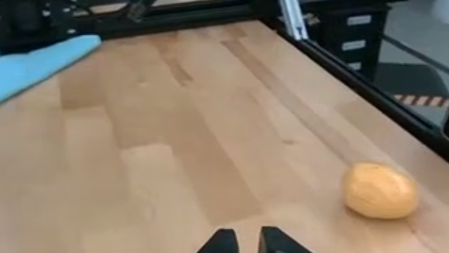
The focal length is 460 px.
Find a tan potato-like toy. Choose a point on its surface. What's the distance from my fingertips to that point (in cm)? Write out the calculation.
Where the fingertips would meet: at (248, 248), depth: about 11.0 cm
Tan potato-like toy: at (378, 190), depth: about 33.7 cm
Forward = object depth - fingertip depth = 33.7 - 11.0 = 22.7 cm
Right of the fingertips: about 11.8 cm
Down from the fingertips: about -0.3 cm
Total distance = sqrt(forward^2 + right^2 + down^2) = sqrt(22.7^2 + 11.8^2 + (-0.3)^2) = 25.6 cm
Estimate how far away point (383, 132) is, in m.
0.461
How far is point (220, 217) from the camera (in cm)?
35.8
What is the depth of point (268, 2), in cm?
72.7
